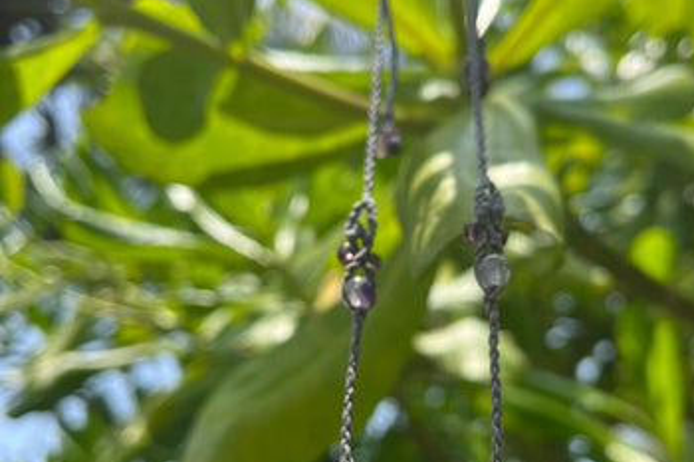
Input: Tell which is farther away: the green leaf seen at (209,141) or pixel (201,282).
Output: Farther: pixel (201,282)
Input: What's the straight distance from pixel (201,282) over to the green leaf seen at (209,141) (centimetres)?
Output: Roughly 17.1cm.
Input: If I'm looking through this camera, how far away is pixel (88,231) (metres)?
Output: Maybe 0.629m.
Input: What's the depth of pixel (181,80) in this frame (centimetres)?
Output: 47.0cm or so.
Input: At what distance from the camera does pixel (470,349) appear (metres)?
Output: Somewhere near 0.543m.
